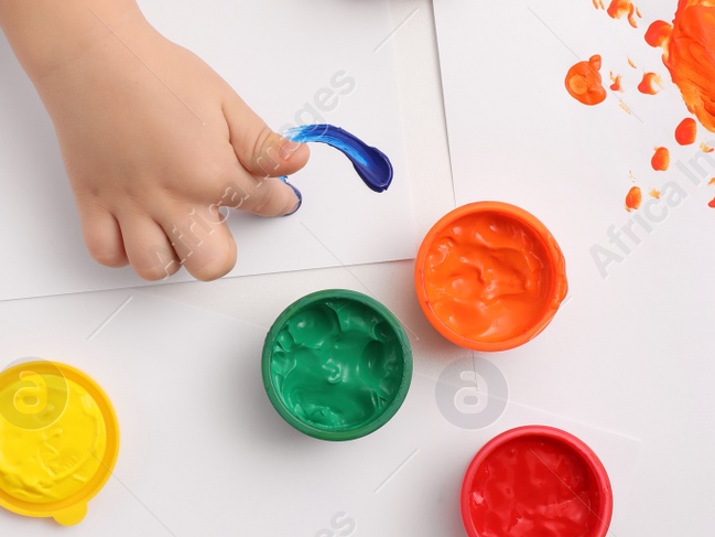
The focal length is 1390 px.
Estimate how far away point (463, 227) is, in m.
0.479
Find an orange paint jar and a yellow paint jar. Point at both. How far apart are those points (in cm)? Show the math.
Orange paint jar: at (489, 276), depth ≈ 48.2 cm
Yellow paint jar: at (41, 440), depth ≈ 47.3 cm
Offset across the image ≈ 16.3 cm
Depth offset = 48.2 − 47.3 = 0.9 cm
Total distance = √(offset across the image² + depth offset²) = √(16.3² + 0.9²) = 16.3 cm
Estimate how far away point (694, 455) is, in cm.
48.1
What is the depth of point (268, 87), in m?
0.487
